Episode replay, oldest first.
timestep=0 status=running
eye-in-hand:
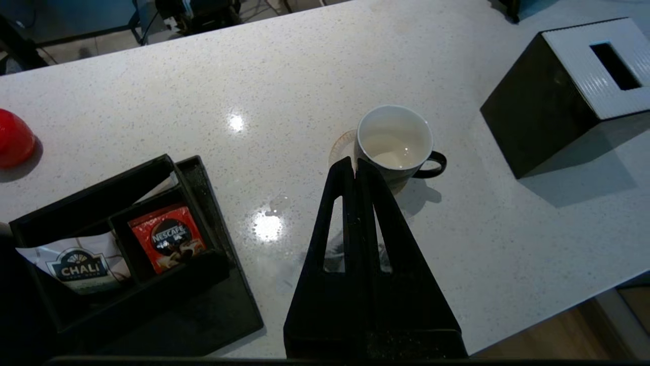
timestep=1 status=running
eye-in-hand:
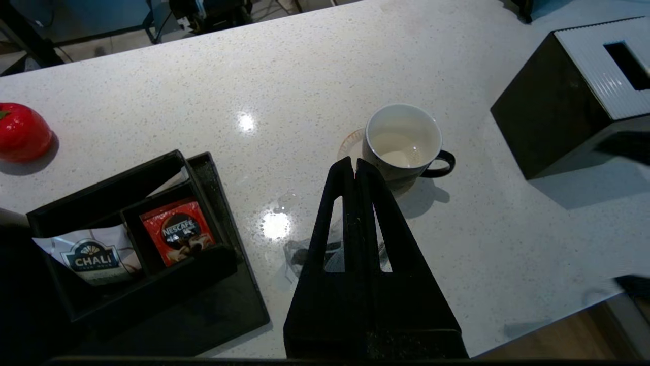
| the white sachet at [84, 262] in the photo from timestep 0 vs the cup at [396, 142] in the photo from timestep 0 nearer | The white sachet |
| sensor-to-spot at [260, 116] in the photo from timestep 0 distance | 509 mm |
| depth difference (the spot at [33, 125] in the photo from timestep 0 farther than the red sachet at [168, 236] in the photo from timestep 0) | 103 mm |
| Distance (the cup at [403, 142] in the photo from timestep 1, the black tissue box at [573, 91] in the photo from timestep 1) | 195 mm |
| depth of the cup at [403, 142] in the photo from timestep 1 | 423 mm |
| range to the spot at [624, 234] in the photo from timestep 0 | 462 mm |
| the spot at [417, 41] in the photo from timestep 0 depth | 587 mm |
